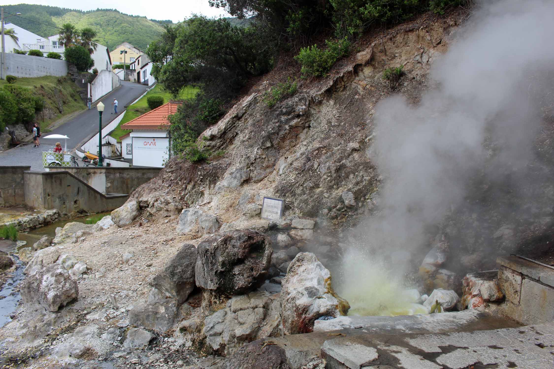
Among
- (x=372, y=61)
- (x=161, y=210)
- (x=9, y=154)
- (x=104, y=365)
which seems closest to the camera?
(x=104, y=365)

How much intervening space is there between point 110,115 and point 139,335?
108 ft

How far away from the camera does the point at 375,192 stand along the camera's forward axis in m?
6.08

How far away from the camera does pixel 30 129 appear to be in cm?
2702

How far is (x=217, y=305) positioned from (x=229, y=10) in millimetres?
8009

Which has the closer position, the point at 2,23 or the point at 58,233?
the point at 58,233

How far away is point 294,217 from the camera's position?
261 inches

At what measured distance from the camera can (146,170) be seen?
16.7 metres

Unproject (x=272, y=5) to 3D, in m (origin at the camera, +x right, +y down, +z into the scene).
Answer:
(-0.11, -4.21, 8.92)

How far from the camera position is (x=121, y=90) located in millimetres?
44844

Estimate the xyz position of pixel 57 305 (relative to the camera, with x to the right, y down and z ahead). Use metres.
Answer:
(-3.16, 1.74, 5.46)

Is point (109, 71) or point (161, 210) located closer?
point (161, 210)

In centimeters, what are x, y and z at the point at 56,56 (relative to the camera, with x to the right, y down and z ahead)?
(-2225, -1295, 3844)

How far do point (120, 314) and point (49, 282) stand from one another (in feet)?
4.08

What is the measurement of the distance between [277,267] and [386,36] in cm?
500

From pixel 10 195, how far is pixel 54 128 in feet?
59.6

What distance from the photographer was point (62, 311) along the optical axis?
550 cm

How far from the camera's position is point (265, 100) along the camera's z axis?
8547 mm

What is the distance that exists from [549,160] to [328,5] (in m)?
5.60

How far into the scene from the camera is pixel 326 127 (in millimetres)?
7590

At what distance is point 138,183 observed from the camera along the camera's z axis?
54.4 feet

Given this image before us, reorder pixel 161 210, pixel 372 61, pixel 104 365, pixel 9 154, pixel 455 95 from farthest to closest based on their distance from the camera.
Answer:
pixel 9 154
pixel 161 210
pixel 372 61
pixel 455 95
pixel 104 365
